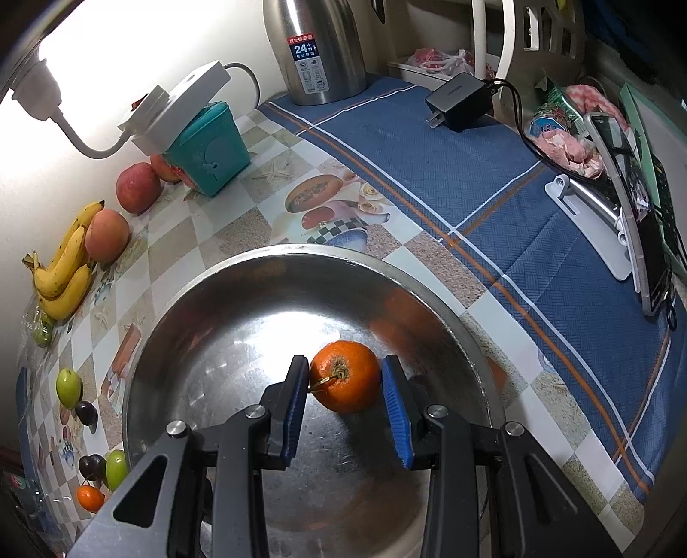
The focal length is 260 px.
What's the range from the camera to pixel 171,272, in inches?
The camera sees pixel 171,272 at a depth of 8.4in.
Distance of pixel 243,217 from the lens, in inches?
The scene depth at pixel 243,217 is 8.7in.
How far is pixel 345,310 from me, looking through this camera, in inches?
The camera sees pixel 345,310 at a depth of 6.2in.
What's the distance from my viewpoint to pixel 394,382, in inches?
Pixel 394,382 is at a depth of 3.8in.
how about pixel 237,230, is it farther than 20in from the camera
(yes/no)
No.
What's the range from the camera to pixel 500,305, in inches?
Along the camera's viewing axis, pixel 500,305 is 5.6in out.
